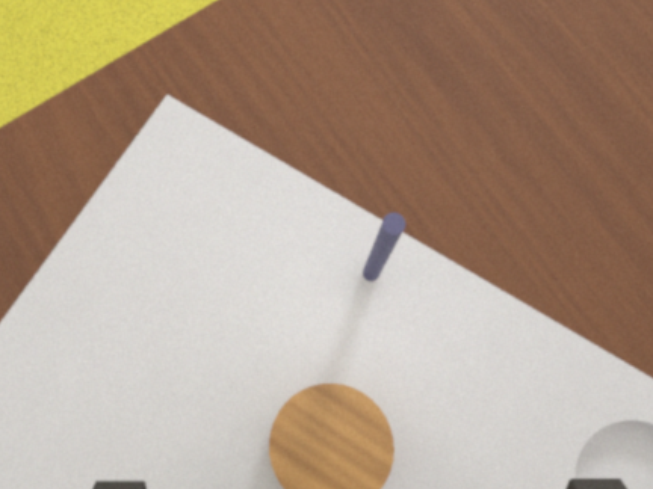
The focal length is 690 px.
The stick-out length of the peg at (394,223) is 5.3cm.
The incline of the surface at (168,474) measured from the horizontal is 0 deg.
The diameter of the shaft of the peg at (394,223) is 0.5cm.
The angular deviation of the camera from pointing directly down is 15 deg.
